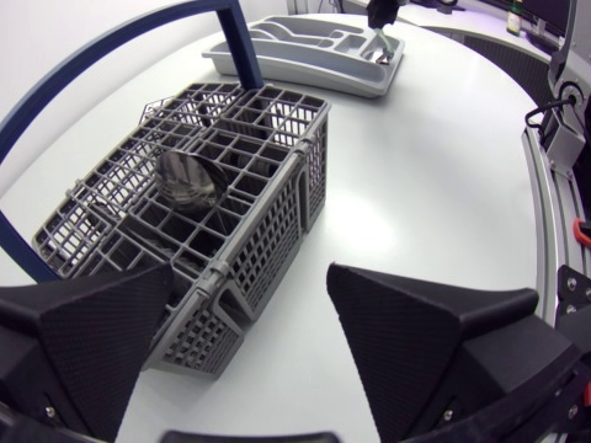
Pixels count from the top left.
<question>Which one is closer up, the surface at 362,17 or the surface at 331,183?</question>
<answer>The surface at 331,183</answer>
<question>Distance between the surface at 362,17 and the surface at 249,323 please</question>
<answer>36.9 in</answer>
<question>How much distance separates the camera from the surface at 249,323?</question>
<answer>8.9 in</answer>
<question>Could you figure out which of the surface at 184,97 and the surface at 84,55 is farther away?</question>
<answer>The surface at 184,97</answer>
<question>Please estimate how far the surface at 331,183 lies from the surface at 84,55.</question>
<answer>10.5 in</answer>
